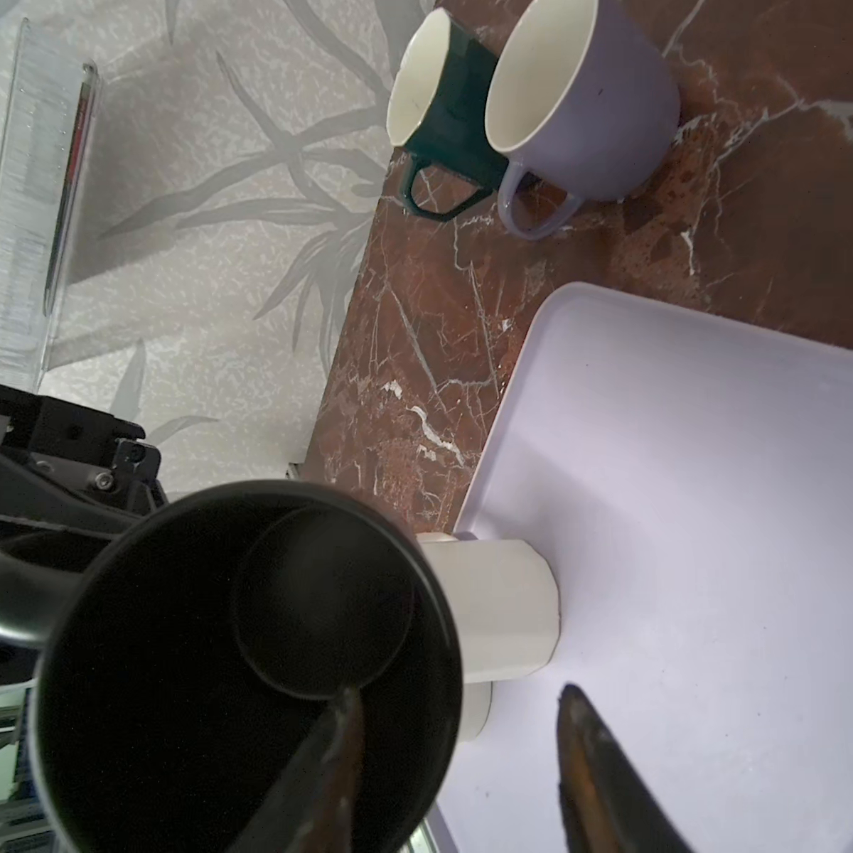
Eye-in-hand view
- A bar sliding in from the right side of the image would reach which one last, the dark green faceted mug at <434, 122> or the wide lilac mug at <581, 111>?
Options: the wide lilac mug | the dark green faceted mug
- the dark green faceted mug
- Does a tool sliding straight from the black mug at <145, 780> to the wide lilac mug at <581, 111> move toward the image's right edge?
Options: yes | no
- yes
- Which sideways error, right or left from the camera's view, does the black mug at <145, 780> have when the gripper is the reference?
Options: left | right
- left
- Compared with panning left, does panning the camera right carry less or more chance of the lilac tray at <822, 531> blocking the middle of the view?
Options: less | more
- more
